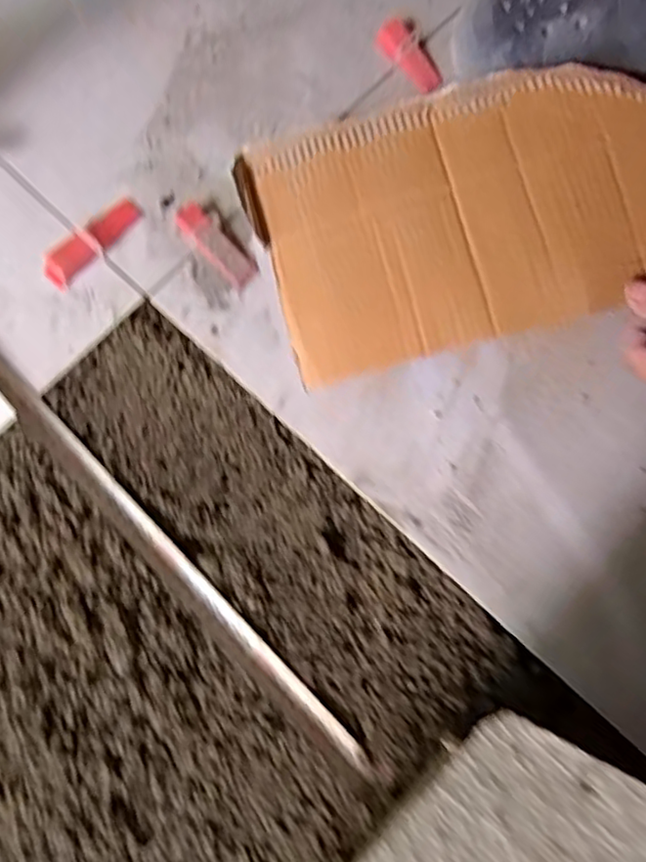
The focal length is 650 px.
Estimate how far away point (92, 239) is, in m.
0.505
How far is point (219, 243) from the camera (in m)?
0.510
